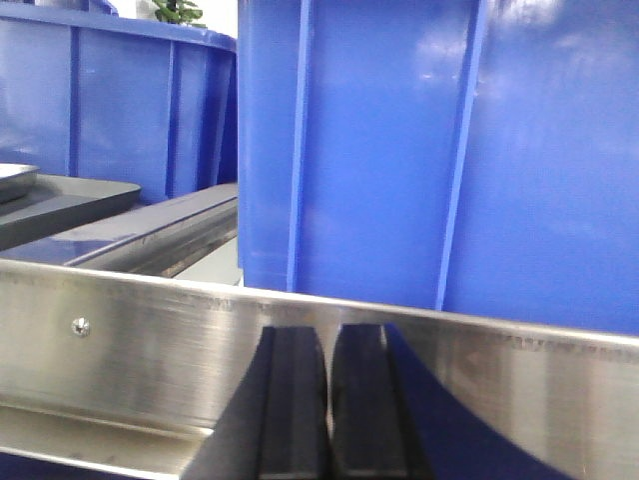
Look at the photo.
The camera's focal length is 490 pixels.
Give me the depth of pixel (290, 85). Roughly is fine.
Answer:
217 millimeters
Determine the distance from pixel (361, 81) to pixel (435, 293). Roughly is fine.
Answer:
101 millimeters
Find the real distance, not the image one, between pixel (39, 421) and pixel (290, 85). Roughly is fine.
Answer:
191 millimeters
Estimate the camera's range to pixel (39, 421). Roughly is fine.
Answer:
229 millimeters
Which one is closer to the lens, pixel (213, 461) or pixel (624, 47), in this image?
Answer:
pixel (213, 461)
